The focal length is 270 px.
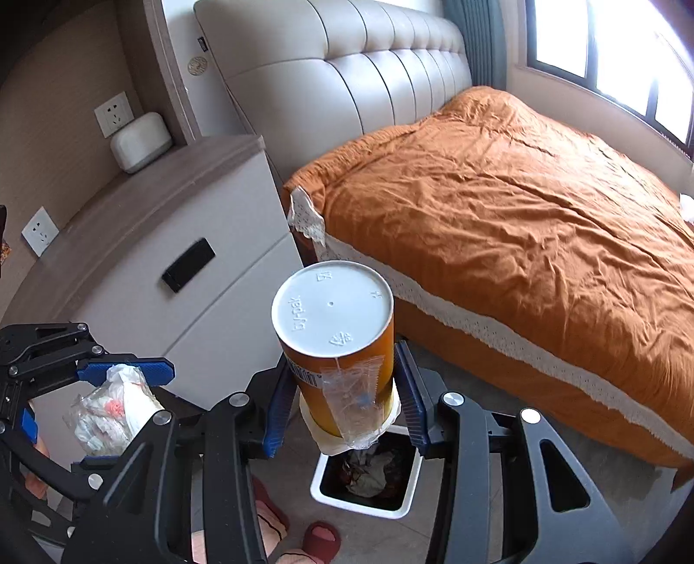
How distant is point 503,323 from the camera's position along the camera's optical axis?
1.557 feet

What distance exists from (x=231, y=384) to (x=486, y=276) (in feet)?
1.772

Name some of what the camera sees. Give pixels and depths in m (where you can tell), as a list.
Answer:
- bag [109,417]
- orange cover [521,208]: 0.550 m
- padded headboard [347,78]: 0.599 m
- white trash bin [330,490]
- white box [139,141]: 0.320 m
- white nightstand [182,243]: 0.278 m

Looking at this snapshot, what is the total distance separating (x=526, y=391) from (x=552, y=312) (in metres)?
0.324

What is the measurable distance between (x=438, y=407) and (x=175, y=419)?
0.279 ft

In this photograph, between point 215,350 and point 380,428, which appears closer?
point 380,428

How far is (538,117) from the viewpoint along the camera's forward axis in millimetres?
1031

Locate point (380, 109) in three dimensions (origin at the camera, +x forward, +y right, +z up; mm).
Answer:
(723, 110, 568)

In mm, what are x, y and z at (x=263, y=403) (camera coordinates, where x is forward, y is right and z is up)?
(80, -28, -40)

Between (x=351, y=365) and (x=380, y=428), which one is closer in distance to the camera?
(x=351, y=365)

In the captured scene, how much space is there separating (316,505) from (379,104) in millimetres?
1293

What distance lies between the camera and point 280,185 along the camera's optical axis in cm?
59.8

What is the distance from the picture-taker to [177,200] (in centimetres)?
23.5

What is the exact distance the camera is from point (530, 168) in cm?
67.6

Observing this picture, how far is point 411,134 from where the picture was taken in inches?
33.04

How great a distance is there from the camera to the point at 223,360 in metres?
0.417

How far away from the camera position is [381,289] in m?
0.082

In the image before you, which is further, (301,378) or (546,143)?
(546,143)
